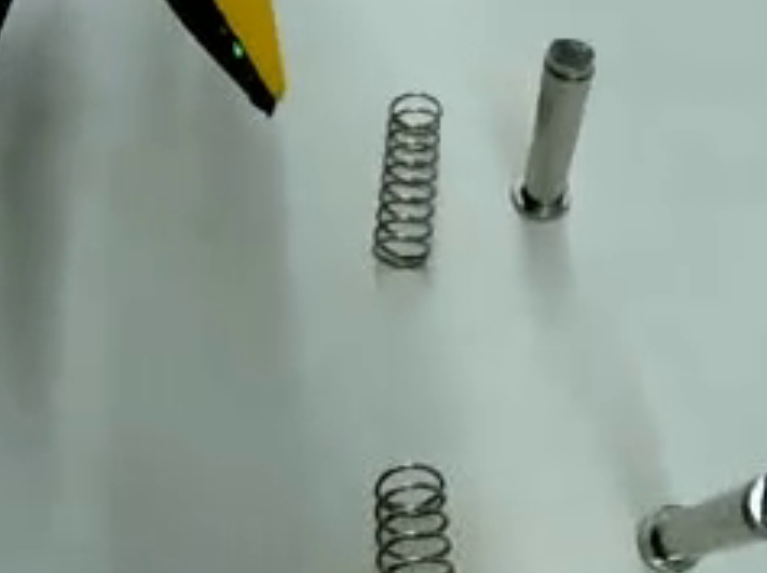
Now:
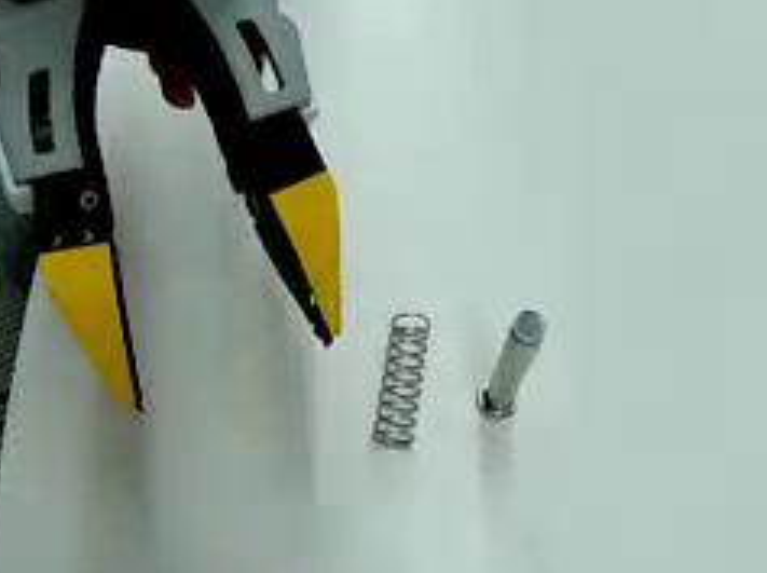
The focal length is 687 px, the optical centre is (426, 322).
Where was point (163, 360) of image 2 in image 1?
[112, 200]
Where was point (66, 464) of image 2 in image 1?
out of view
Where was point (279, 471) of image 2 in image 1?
[256, 310]
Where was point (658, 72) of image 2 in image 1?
out of view
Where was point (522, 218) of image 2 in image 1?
out of view
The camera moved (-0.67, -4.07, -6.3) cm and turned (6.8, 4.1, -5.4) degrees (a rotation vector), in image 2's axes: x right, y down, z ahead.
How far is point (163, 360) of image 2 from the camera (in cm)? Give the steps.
Same point in image 1: (112, 200)
Lens distortion: too large to triangulate
Estimated depth ≈ 25.9 cm
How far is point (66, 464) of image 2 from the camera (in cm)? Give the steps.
Same point in image 1: out of view, so can't triangulate
Estimated depth ≈ 23.3 cm
